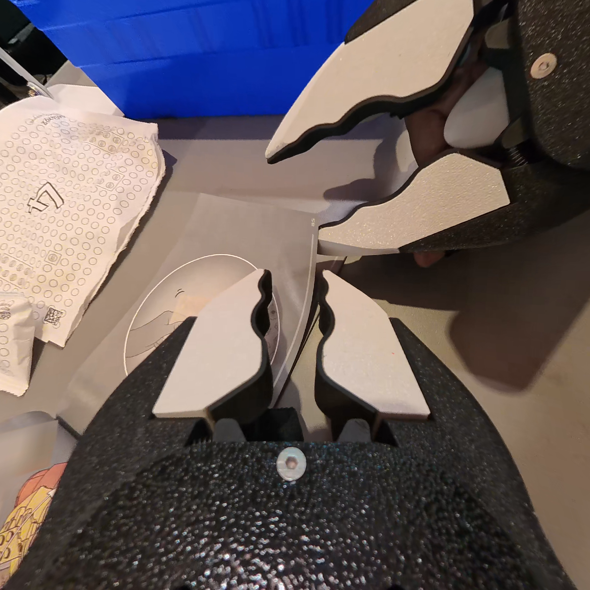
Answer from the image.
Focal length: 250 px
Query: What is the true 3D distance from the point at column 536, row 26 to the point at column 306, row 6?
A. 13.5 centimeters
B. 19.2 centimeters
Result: A. 13.5 centimeters
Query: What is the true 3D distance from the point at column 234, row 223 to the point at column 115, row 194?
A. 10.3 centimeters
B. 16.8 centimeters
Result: A. 10.3 centimeters
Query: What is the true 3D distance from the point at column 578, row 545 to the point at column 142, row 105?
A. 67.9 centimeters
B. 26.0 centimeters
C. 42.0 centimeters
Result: C. 42.0 centimeters
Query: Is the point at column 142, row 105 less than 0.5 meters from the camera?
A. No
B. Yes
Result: B. Yes
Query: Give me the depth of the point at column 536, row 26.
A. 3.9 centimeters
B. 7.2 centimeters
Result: B. 7.2 centimeters
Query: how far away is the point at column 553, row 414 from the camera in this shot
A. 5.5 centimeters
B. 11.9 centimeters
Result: B. 11.9 centimeters
